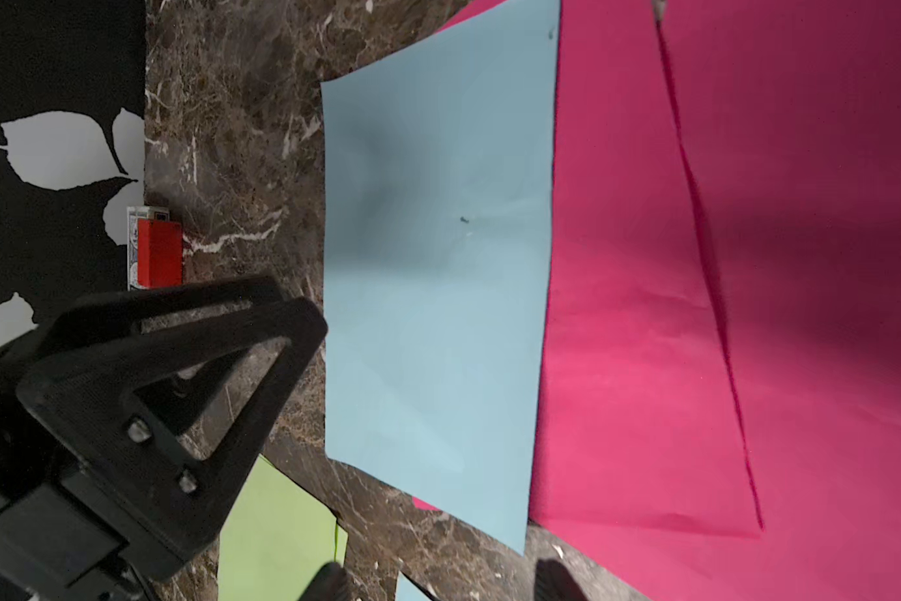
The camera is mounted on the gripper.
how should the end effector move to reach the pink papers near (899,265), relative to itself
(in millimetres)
right 119 millimeters / up 51 millimeters / forward 46 millimeters
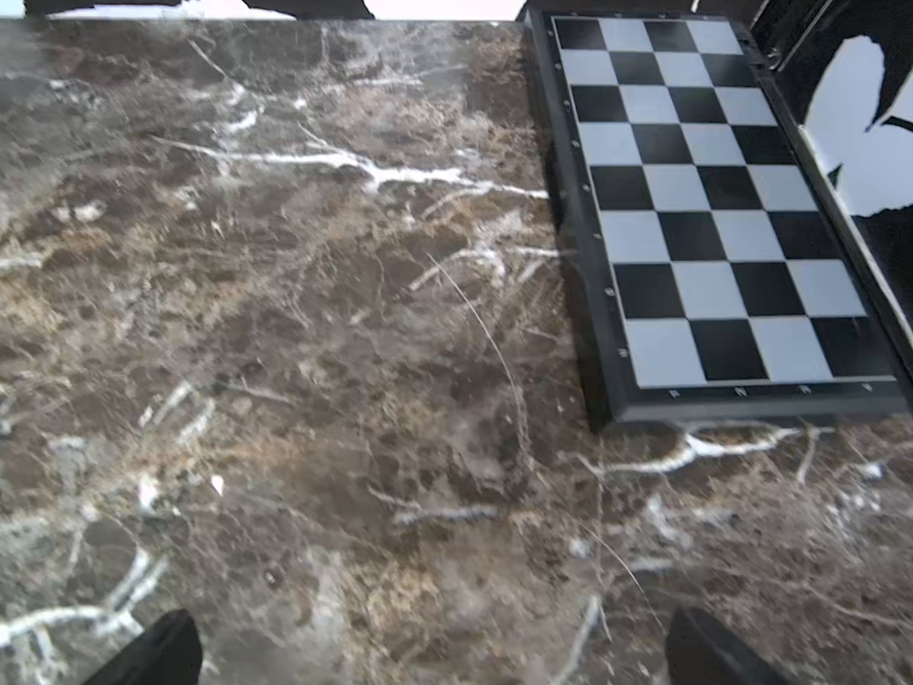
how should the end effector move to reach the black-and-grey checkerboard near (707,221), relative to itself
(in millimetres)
right 154 millimeters / up 36 millimeters / forward 205 millimeters
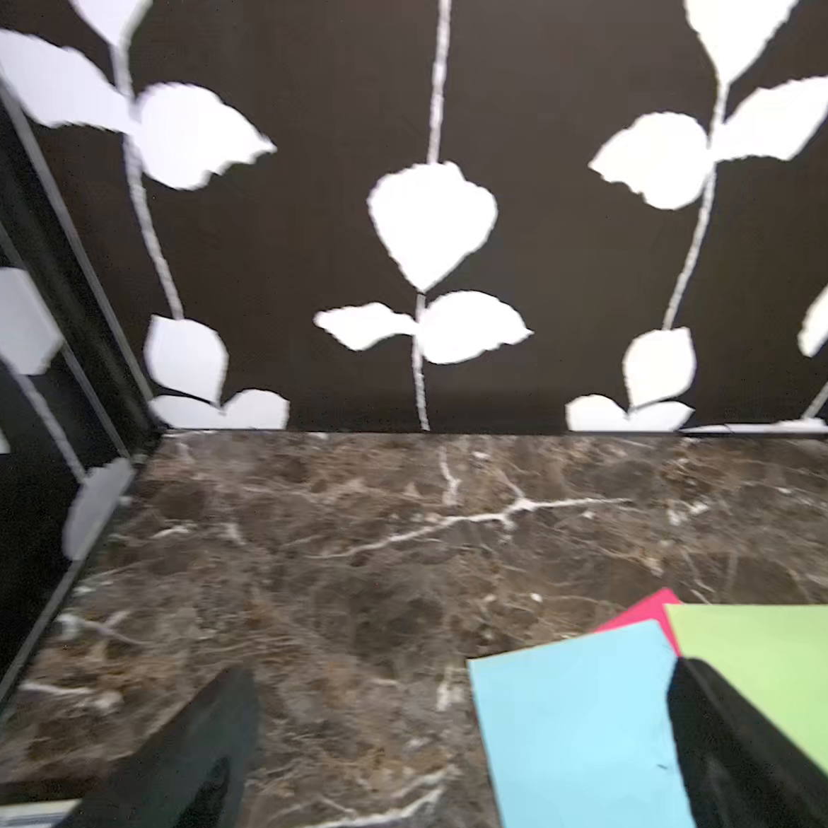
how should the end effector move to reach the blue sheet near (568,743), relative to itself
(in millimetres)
right 71 millimeters / down 225 millimeters / forward 118 millimeters
